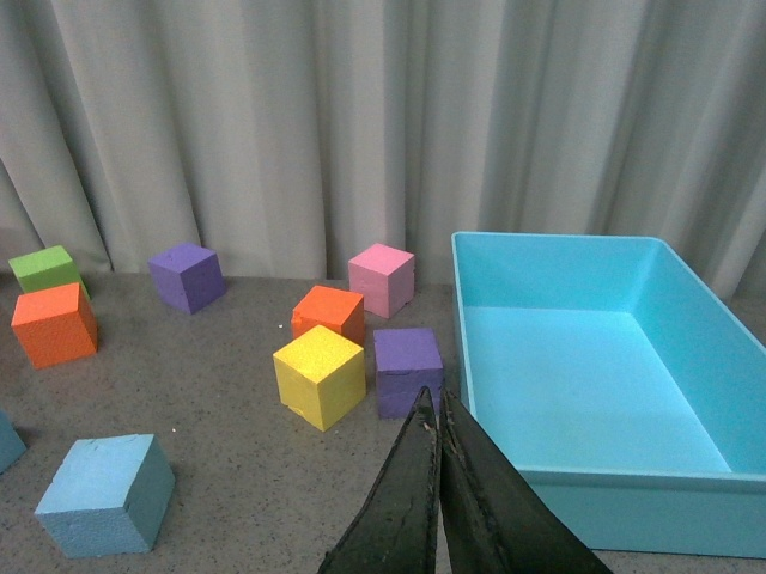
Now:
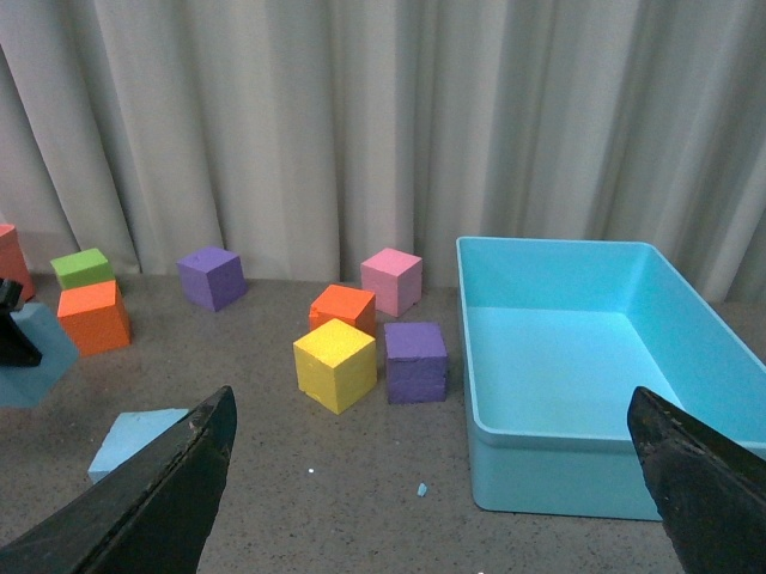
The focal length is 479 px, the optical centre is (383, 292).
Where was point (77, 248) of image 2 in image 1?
[40, 245]
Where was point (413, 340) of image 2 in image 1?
[405, 349]
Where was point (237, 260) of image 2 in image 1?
[214, 258]
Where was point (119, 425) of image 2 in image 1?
[73, 455]
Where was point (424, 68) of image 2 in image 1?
[415, 47]
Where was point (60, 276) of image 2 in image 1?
[19, 278]
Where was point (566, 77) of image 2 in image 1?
[570, 56]
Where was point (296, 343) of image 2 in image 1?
[276, 354]
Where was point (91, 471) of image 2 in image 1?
[38, 513]
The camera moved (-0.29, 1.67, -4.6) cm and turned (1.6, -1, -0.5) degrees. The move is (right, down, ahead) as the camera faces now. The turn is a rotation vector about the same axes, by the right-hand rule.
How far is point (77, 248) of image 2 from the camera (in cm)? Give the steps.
Same point in image 1: (40, 245)
Lens distortion: small
Without the rotation = (40, 245) rotated by (-1.6, 1, 0.5) degrees = (54, 256)
Shift in x = 54 - 77 = -23 px
Pixels from centre = 54 - 383 = -329 px
Depth = (focal length * move right - pixels from centre * move ahead) / shift = (479 * (-0.29) - (-329) * (-4.6)) / (-23) = (-138.91 - 1513.4) / (-23) = -1652.31 / (-23) = 71.8 cm
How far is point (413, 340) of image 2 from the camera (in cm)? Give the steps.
Same point in image 1: (405, 349)
Lens distortion: small
Without the rotation = (405, 349) rotated by (-1.6, 1, 0.5) degrees = (413, 363)
Shift in y = 363 - 340 = 23 px
Pixels from centre = 363 - 292 = 71 px
Depth = (focal length * move down - pixels from centre * move ahead) / shift = (479 * 1.67 - 71 * (-4.6)) / 23 = (799.93 - (-326.6)) / 23 = 1126.53 / 23 = 49.0 cm
